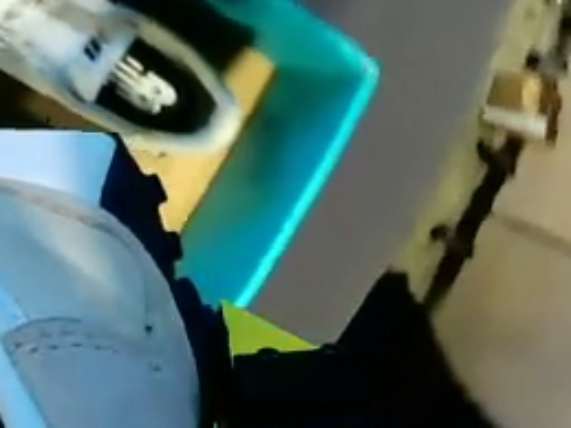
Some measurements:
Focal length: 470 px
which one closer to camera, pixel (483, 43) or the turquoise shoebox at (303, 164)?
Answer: turquoise shoebox at (303, 164)
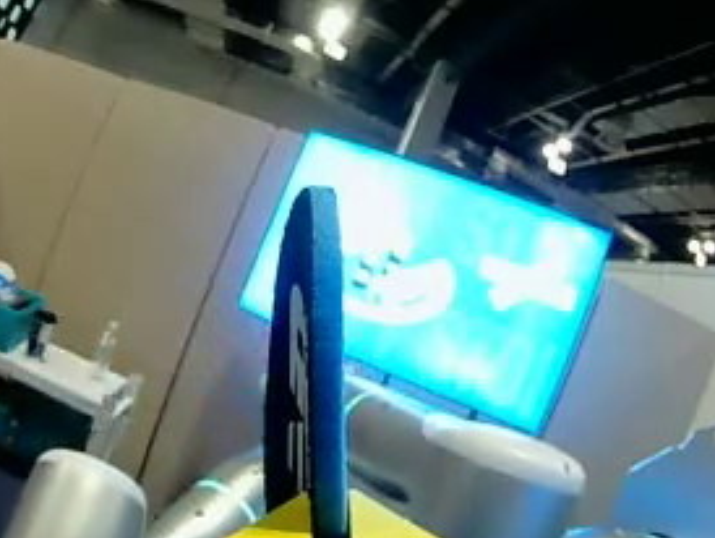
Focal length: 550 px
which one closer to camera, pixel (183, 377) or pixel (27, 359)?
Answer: pixel (27, 359)
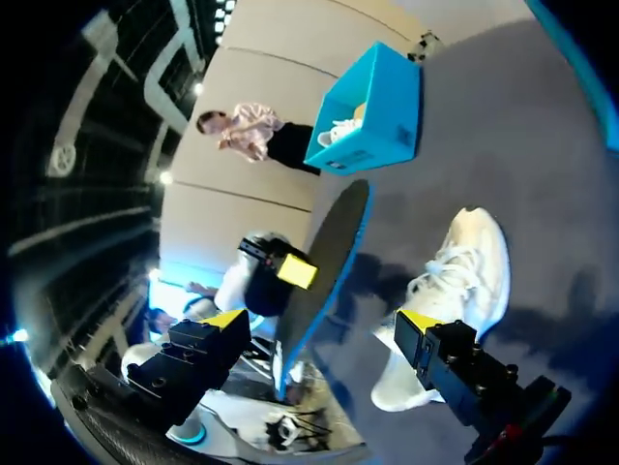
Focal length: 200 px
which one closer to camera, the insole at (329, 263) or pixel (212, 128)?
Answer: insole at (329, 263)
